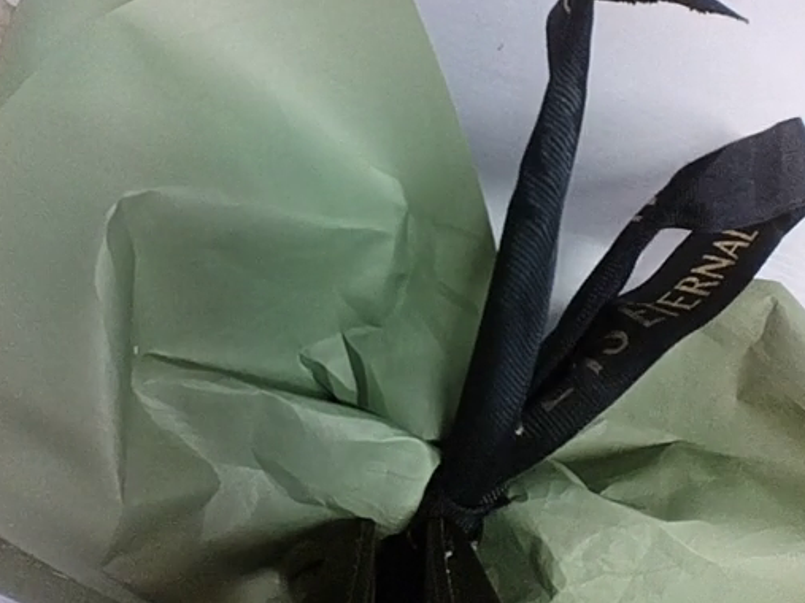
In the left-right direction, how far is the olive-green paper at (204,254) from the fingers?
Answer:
Left by 3.3cm.
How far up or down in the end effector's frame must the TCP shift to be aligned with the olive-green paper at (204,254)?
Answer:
Up by 5.4cm.
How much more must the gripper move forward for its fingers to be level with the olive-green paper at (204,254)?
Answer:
1.3cm.
